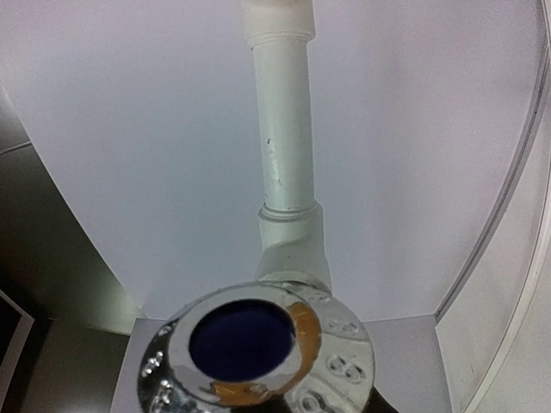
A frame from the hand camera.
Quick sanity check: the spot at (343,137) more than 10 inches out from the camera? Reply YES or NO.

YES

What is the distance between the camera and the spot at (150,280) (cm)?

The spot at (150,280) sits about 77.3 centimetres away.

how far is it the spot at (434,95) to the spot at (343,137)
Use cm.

About 15.7 centimetres, straight-line.

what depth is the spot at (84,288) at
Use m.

Looks like 0.925 metres.

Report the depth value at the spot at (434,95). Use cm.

Maybe 37.4 centimetres.

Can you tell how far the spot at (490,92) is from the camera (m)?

Its depth is about 0.350 metres.

